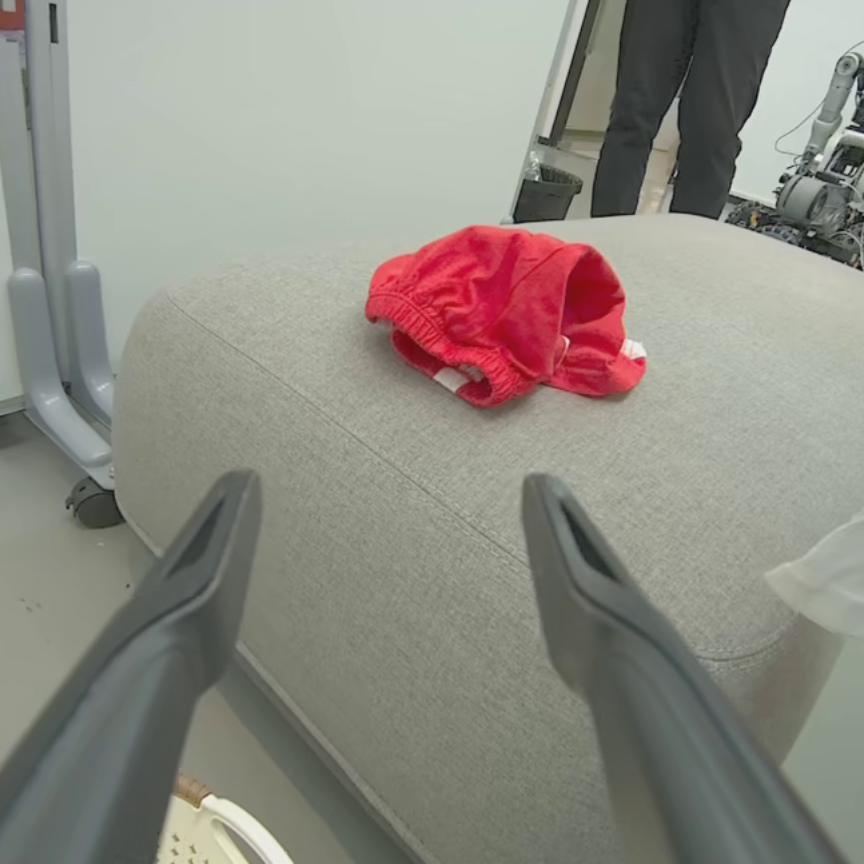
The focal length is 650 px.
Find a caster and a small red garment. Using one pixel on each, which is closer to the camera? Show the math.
Caster: at (95, 508), depth ≈ 73.8 cm
Small red garment: at (498, 301), depth ≈ 39.8 cm
Comparison: 39.8 < 73.8
Closer to the camera: small red garment
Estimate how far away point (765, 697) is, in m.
0.312
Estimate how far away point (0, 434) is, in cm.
84.4
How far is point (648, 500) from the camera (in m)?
0.361
